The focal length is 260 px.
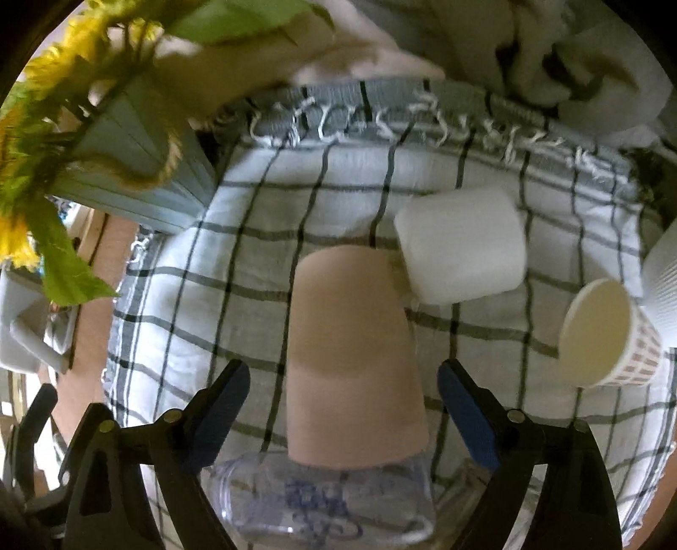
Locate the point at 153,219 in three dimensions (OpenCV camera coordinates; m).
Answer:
(-0.191, -0.072, 0.208)

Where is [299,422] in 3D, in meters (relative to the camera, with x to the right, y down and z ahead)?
(-0.019, 0.060, 0.107)

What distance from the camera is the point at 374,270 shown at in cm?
13.0

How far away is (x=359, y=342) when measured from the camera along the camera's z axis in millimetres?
113

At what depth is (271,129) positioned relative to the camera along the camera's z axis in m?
0.236

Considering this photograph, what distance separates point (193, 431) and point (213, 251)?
0.189 metres

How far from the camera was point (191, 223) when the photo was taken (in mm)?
237

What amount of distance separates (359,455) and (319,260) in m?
0.096

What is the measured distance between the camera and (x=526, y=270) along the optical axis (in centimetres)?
16.1

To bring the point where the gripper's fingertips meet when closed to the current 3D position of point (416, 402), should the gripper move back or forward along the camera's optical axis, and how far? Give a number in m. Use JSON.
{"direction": "back", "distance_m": 0.019}

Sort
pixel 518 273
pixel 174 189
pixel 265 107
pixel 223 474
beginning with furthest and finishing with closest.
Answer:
pixel 265 107
pixel 174 189
pixel 223 474
pixel 518 273

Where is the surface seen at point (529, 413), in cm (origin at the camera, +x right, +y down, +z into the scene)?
(13.3, 8.6, 13.4)

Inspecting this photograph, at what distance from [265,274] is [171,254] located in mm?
126

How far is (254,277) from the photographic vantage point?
202mm

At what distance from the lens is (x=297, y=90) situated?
0.694ft

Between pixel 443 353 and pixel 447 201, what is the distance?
0.313ft

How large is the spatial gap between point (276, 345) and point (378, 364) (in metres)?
0.097

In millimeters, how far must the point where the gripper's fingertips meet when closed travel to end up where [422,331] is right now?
65

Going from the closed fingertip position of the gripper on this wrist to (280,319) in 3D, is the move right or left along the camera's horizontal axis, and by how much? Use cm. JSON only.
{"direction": "left", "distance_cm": 4.6}

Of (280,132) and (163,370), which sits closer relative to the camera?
(163,370)

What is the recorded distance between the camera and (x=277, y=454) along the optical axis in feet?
0.514

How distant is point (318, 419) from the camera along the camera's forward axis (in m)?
0.102

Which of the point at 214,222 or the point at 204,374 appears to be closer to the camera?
the point at 204,374

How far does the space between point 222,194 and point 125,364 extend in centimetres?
21.7

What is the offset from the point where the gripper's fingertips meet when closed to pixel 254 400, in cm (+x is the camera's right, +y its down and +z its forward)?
(-6.5, 4.5, 4.3)

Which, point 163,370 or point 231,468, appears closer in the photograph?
point 231,468

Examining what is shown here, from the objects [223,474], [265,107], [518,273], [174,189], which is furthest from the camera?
[265,107]
